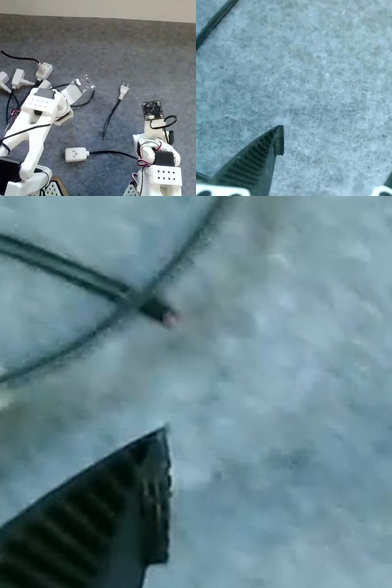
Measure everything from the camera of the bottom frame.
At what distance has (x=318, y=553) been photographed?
6.16 inches

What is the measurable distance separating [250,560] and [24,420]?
5.0cm

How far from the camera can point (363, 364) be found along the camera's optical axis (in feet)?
0.465

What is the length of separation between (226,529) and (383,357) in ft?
0.147

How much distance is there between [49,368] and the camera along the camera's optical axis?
151mm

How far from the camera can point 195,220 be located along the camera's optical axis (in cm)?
13.8

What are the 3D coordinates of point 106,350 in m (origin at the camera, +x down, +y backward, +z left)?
(-0.007, -0.150, 0.016)

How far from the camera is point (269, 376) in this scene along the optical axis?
146mm

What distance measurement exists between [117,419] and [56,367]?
0.048 feet

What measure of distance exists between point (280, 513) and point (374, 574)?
0.82 inches

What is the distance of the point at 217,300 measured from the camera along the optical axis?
0.142 m

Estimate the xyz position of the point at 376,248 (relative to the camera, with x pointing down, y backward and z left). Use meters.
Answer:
(-0.023, -0.134, -0.029)

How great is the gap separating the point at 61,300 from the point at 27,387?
0.061 ft

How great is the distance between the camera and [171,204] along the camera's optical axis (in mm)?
138

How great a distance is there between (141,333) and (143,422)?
0.017 metres

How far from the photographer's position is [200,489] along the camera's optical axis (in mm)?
156

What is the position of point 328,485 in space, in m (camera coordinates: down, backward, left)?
(0.017, -0.151, -0.024)

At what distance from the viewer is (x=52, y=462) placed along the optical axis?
6.32 inches
